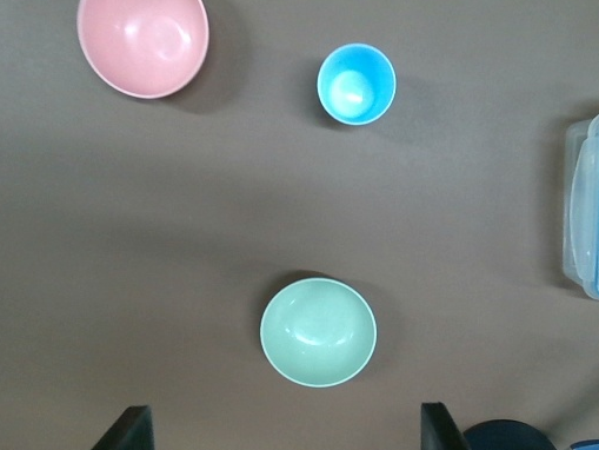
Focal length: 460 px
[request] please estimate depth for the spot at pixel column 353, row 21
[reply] 51.3 cm.
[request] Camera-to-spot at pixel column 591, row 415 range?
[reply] 57.2 cm.
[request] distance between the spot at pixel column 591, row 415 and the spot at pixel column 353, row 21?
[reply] 58.1 cm.
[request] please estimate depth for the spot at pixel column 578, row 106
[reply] 51.0 cm.
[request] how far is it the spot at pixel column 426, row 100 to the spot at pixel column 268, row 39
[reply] 19.2 cm.
